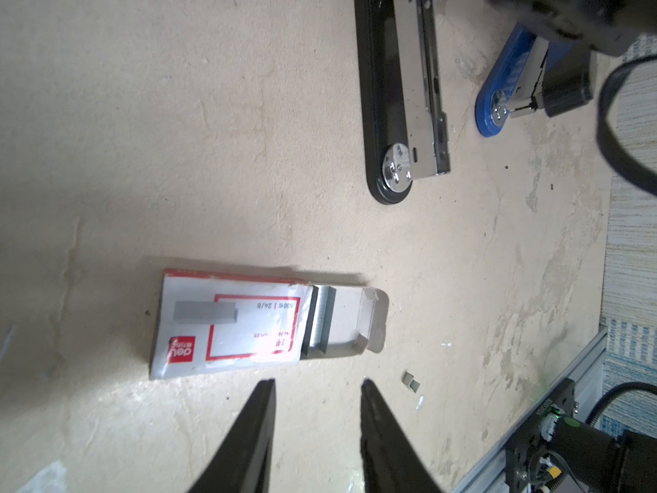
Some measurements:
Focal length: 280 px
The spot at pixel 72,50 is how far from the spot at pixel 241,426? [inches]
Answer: 5.1
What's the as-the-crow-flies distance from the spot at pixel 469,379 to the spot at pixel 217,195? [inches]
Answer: 11.0
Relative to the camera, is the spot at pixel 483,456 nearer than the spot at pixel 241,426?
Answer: nope
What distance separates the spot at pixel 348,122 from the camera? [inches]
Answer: 6.4
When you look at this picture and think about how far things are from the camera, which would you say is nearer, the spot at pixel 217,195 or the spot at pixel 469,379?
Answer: spot at pixel 217,195
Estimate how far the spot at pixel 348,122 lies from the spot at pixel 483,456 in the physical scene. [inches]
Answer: 13.9
